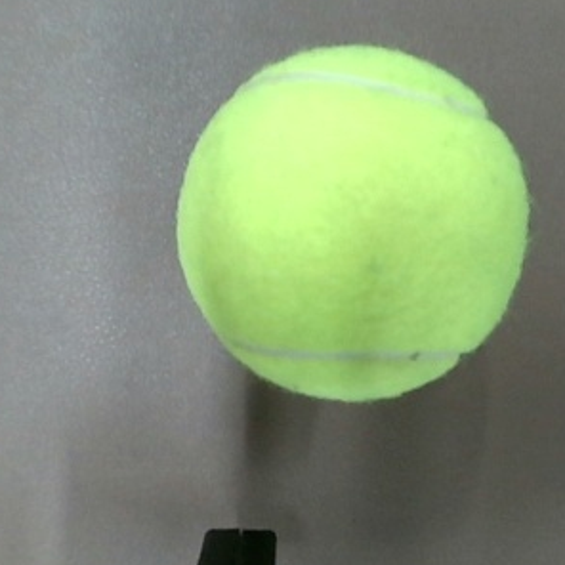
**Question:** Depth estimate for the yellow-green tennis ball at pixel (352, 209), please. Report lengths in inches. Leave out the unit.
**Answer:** 5

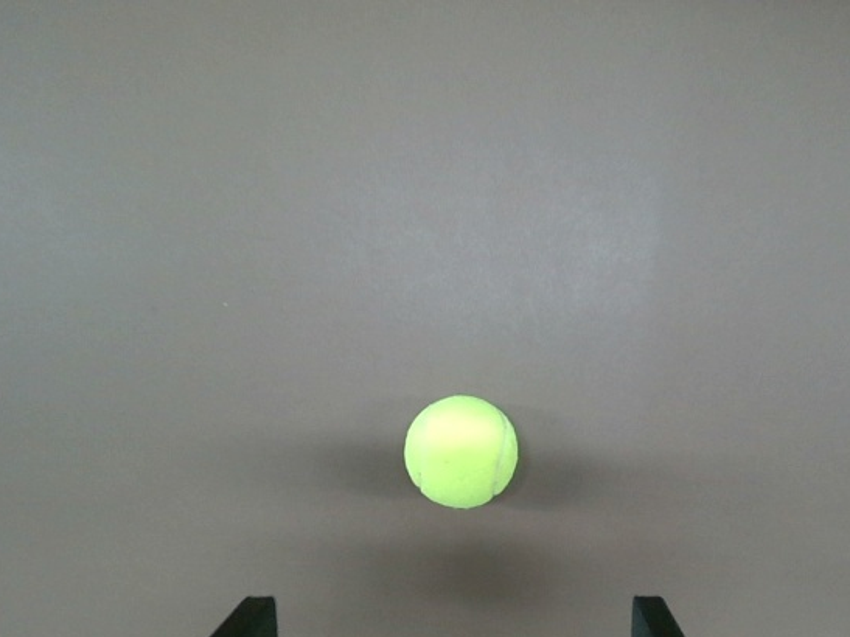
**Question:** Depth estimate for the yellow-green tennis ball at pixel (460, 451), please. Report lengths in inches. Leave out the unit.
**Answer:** 13

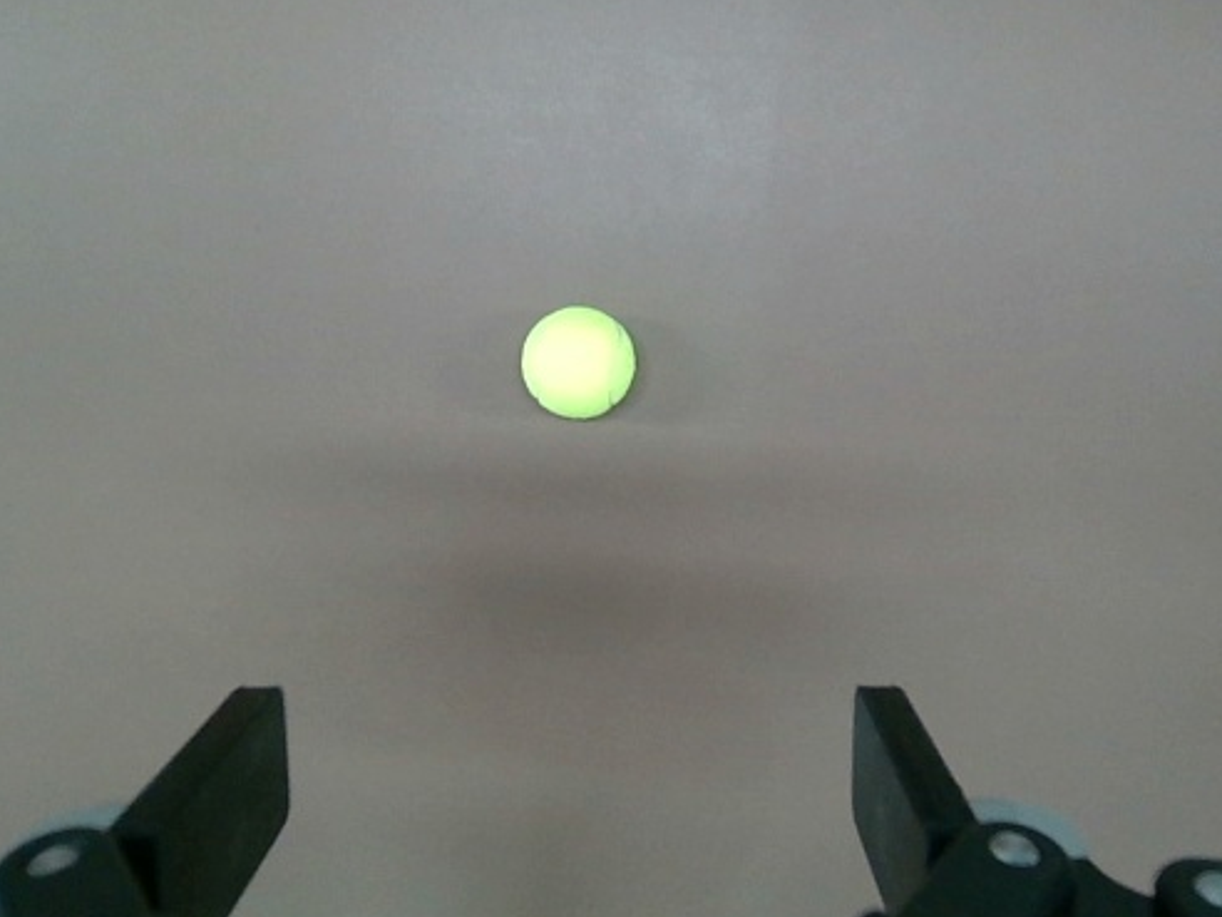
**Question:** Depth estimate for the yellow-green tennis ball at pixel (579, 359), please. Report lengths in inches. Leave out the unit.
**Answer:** 22

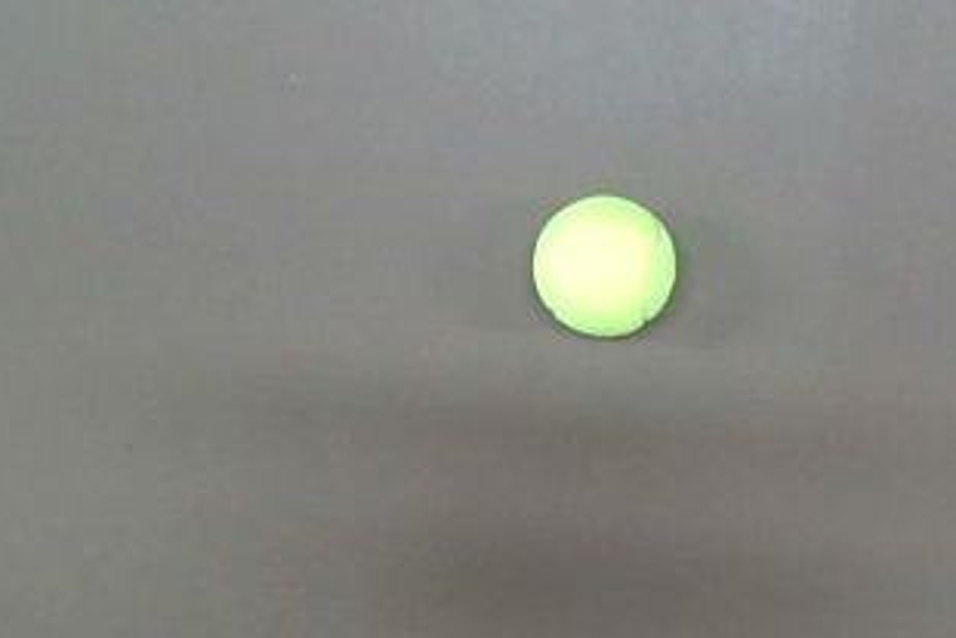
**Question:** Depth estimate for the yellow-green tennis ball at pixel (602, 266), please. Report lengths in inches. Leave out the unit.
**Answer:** 21

